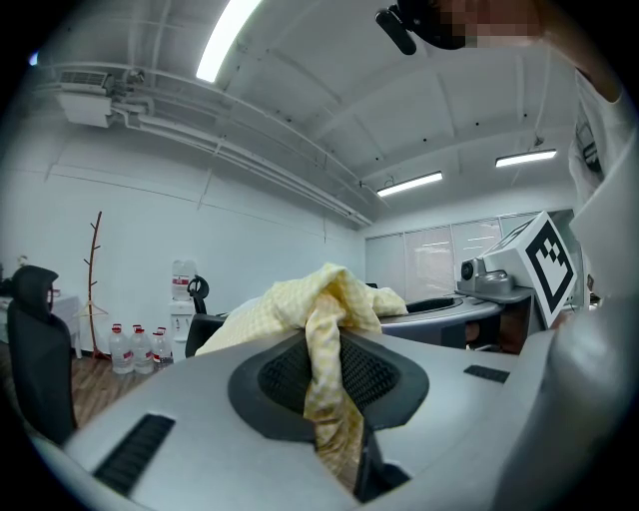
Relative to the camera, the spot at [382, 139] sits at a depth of 232 cm.
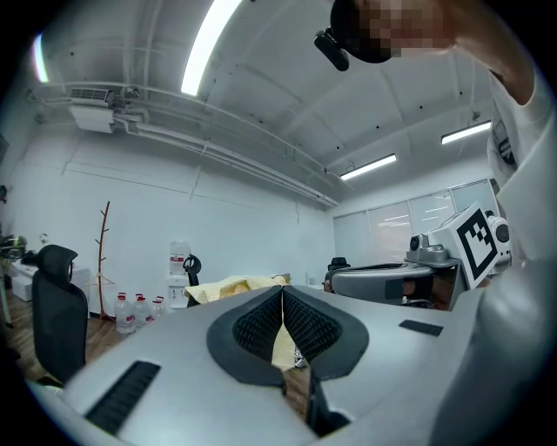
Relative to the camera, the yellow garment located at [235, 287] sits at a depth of 24 cm.
